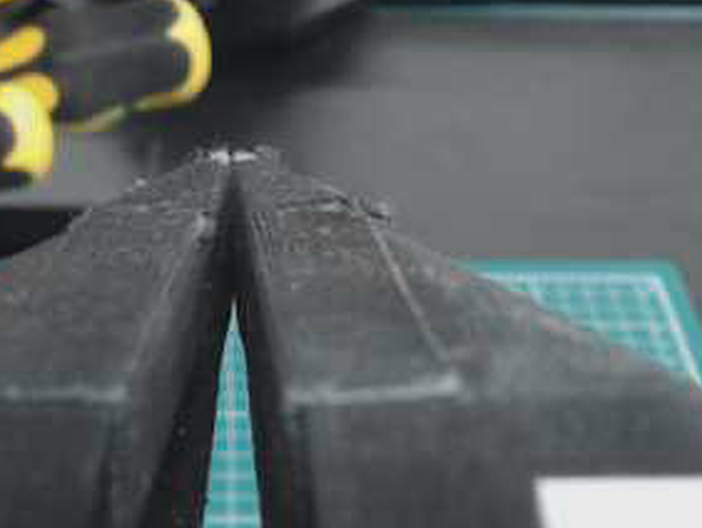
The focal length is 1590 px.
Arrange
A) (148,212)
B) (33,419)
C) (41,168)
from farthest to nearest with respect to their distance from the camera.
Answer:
1. (41,168)
2. (148,212)
3. (33,419)

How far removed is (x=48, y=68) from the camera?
395mm

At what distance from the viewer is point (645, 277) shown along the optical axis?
64.6cm

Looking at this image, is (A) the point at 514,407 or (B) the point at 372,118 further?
(B) the point at 372,118

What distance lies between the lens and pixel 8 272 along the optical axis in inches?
4.61

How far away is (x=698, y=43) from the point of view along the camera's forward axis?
2.668 ft

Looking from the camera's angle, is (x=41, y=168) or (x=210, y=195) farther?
(x=41, y=168)

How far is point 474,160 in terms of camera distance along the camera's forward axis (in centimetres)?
71.3

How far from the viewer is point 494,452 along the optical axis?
80 mm

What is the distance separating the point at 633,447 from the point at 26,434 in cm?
3.1

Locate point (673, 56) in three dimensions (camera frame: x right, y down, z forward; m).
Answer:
(0.162, -0.105, 0.802)

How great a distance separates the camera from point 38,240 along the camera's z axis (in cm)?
64.2

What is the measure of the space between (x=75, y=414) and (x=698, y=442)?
0.033 meters

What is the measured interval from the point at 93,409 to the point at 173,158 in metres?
0.624

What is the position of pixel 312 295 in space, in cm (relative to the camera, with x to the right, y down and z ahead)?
(-0.3, 0.2, 11.2)

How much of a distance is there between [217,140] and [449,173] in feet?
0.346

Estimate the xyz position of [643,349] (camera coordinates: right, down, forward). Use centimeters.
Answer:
(11.0, 3.2, 60.8)

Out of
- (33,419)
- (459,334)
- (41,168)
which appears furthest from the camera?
(41,168)

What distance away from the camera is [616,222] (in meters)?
0.679

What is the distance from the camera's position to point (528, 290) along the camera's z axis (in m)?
0.635

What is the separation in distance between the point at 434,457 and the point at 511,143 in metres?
0.654

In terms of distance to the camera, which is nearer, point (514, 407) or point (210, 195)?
point (514, 407)
